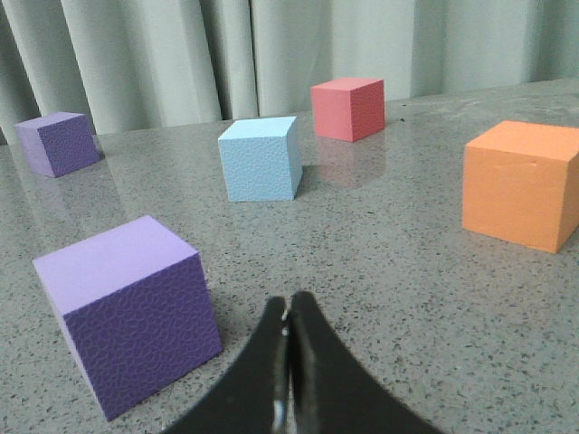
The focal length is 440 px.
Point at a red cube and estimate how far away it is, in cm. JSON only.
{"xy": [348, 108], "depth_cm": 49.9}
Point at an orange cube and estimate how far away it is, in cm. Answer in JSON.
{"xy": [521, 183], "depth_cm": 27.0}
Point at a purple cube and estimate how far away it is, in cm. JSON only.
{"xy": [131, 306], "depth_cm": 19.3}
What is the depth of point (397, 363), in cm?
21.2
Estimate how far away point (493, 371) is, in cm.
20.1
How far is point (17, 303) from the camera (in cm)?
29.6
